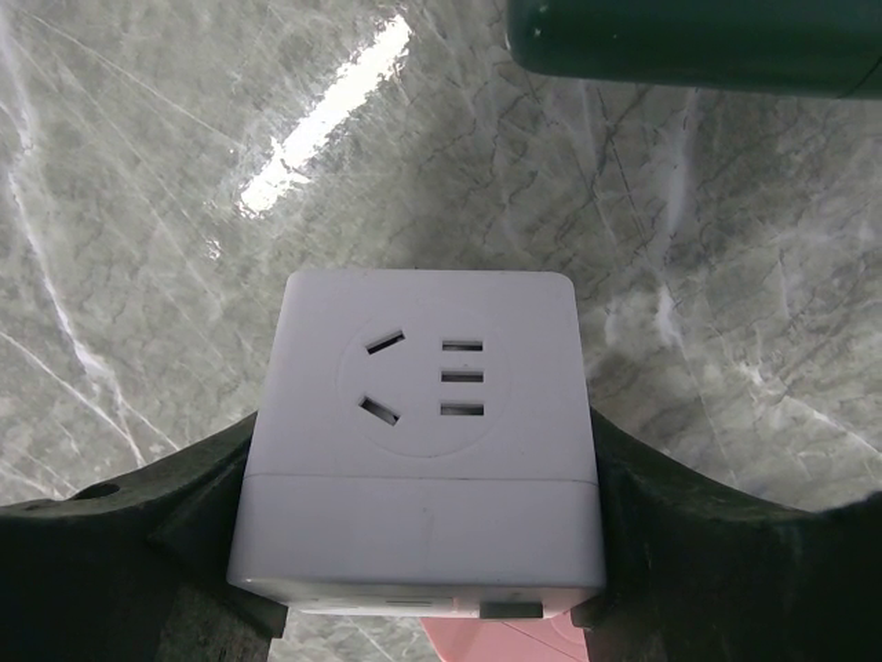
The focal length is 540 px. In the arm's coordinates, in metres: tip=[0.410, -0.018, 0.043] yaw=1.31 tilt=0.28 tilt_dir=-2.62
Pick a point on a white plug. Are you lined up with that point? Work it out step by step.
White plug: pixel (421, 483)
Going straight down, the gripper lands at: (432, 395)
Error right in the image ≈ 0.011 m (measured parallel to the ground, though from here the point appears left of the landing spot)
Error up in the image ≈ 0.034 m (measured parallel to the ground, though from here the point appears below the landing spot)
Image right, in the arm's axes = (cos(yaw), sin(yaw)) = (cos(1.31), sin(1.31)) = (0.258, 0.966)
Image up, in the arm's axes = (-sin(yaw), cos(yaw)) = (-0.966, 0.258)
Move = error right × image right + error up × image up = 0.011 × (0.258, 0.966) + 0.034 × (-0.966, 0.258) = (-0.030, 0.019) m
Target = tip + move = (0.410, -0.018) + (-0.030, 0.019) = (0.380, 0.001) m
Distance to move = √((-0.030)² + 0.019²) = 0.036 m
Lined up (within 0.02 m)? 0.036 ≥ 0.02, so no
